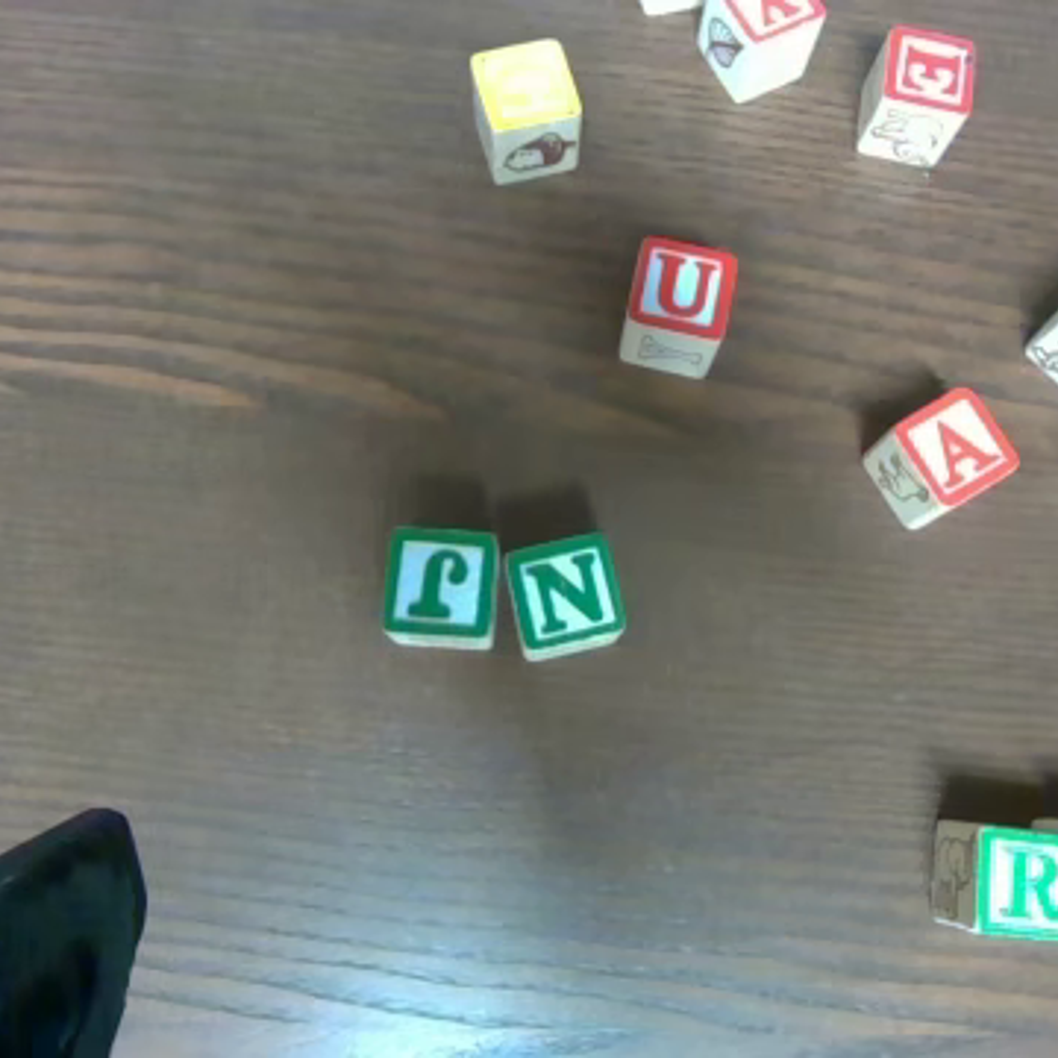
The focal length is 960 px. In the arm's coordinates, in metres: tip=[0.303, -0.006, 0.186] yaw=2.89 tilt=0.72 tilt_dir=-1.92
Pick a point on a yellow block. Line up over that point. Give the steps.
Yellow block: pixel (521, 74)
Where the gripper would land: (538, 815)
Gap right in the image ≈ -0.013 m
Gap up in the image ≈ 0.227 m
Image right, in the arm's axes = (cos(yaw), sin(yaw)) = (cos(2.89), sin(2.89)) = (-0.969, 0.249)
Image up, in the arm's axes = (-sin(yaw), cos(yaw)) = (-0.249, -0.969)
Move = gap right × image right + gap up × image up = -0.013 × (-0.969, 0.249) + 0.227 × (-0.249, -0.969) = (-0.044, -0.223) m
Goal = tip + move = (0.303, -0.006) + (-0.044, -0.223) = (0.259, -0.229) m
Distance to move = √((-0.044)² + (-0.223)²) = 0.227 m
Already lined up (within 0.02 m)? 0.227 ≥ 0.02, so no
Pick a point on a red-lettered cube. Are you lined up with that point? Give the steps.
Red-lettered cube: pixel (938, 459)
Where the gripper would land: (538, 815)
Gap right in the image ≈ 0.115 m
Gap up in the image ≈ 0.103 m
Image right, in the arm's axes = (cos(yaw), sin(yaw)) = (cos(2.89), sin(2.89)) = (-0.969, 0.249)
Image up, in the arm's axes = (-sin(yaw), cos(yaw)) = (-0.249, -0.969)
Move = gap right × image right + gap up × image up = 0.115 × (-0.969, 0.249) + 0.103 × (-0.249, -0.969) = (-0.137, -0.071) m
Goal = tip + move = (0.303, -0.006) + (-0.137, -0.071) = (0.166, -0.077) m
Distance to move = √((-0.137)² + (-0.071)²) = 0.154 m
Lined up (within 0.02 m)? 0.154 ≥ 0.02, so no
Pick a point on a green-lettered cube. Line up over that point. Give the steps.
Green-lettered cube: pixel (442, 559)
Where the gripper would land: (538, 815)
Gap right in the image ≈ -0.030 m
Gap up in the image ≈ 0.069 m
Image right, in the arm's axes = (cos(yaw), sin(yaw)) = (cos(2.89), sin(2.89)) = (-0.969, 0.249)
Image up, in the arm's axes = (-sin(yaw), cos(yaw)) = (-0.249, -0.969)
Move = gap right × image right + gap up × image up = -0.030 × (-0.969, 0.249) + 0.069 × (-0.249, -0.969) = (0.012, -0.074) m
Goal = tip + move = (0.303, -0.006) + (0.012, -0.074) = (0.315, -0.080) m
Distance to move = √(0.012² + (-0.074)²) = 0.075 m
Already lined up (within 0.02 m)? 0.075 ≥ 0.02, so no
